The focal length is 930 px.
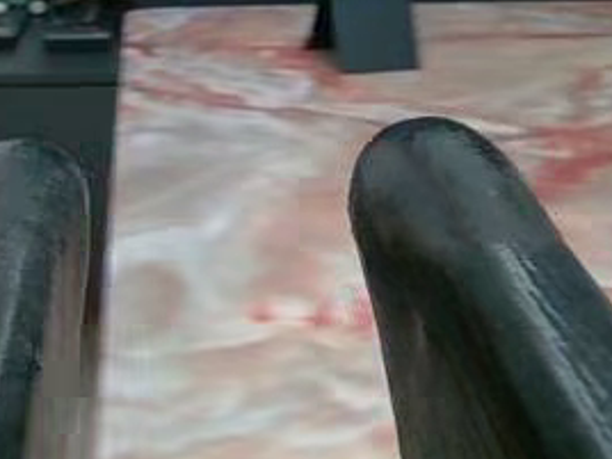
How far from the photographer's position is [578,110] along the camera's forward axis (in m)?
0.634

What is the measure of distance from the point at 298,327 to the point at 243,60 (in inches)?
15.45

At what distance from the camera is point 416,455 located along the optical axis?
93 mm

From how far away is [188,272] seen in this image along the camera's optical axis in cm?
41.1

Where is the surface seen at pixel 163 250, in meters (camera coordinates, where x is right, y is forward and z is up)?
(-0.066, 0.430, -0.010)

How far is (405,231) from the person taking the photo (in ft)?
0.294

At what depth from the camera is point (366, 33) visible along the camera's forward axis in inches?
27.59

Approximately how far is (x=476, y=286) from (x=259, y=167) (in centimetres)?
45.2

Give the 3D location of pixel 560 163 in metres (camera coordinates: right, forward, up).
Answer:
(0.141, 0.546, 0.038)

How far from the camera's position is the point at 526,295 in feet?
0.241

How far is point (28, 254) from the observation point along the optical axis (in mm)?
74

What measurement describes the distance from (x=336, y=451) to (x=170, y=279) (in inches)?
4.89

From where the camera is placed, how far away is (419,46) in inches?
30.76

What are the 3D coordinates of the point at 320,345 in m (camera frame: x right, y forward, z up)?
(0.005, 0.365, -0.044)

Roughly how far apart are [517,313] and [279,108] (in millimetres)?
555

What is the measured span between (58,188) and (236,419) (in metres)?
0.243

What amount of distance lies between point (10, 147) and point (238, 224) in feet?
1.178

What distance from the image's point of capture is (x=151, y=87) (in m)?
0.656
